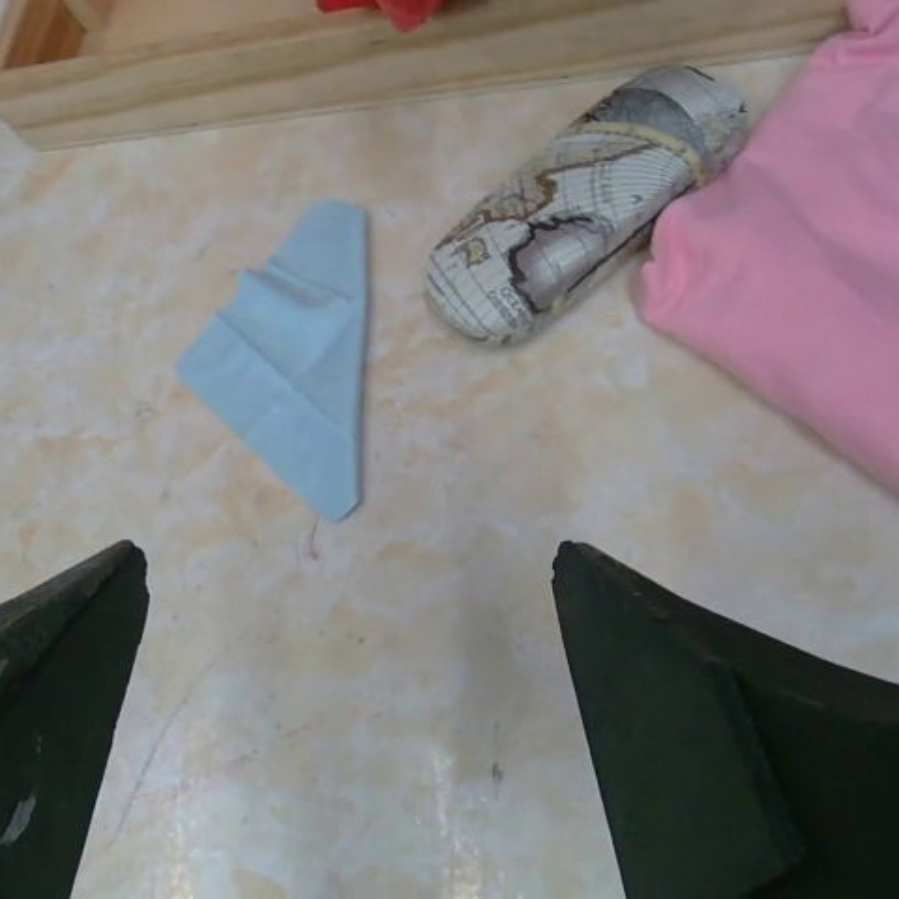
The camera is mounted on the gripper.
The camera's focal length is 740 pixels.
How wide must the gripper open to fit around the map-patterned case, in cm? Just the number.
5.9
What's the end-to-end length of the map-patterned case, in cm? Just the number.
15.7
Estimate the distance that separates the thin light blue cleaning cloth seen at (274, 364) and the map-patterned case seen at (542, 242). Answer in cm. Just the number.
14.3
